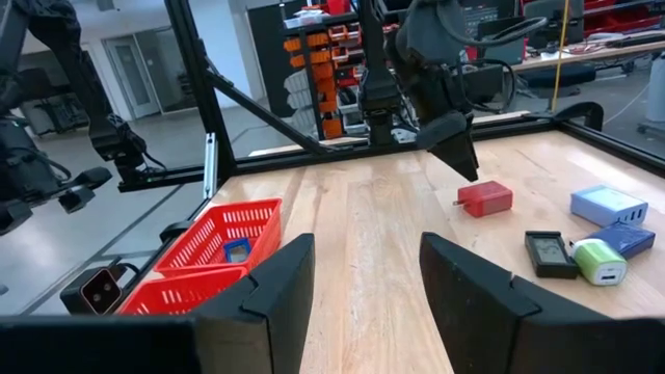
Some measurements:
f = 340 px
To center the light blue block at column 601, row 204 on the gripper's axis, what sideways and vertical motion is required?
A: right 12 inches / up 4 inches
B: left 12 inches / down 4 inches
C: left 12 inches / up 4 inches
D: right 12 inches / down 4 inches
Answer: D
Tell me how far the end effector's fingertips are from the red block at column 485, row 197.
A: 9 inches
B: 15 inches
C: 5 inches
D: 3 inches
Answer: B
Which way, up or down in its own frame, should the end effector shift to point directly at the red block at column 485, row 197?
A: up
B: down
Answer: B
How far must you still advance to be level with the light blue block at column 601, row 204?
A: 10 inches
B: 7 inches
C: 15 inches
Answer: A
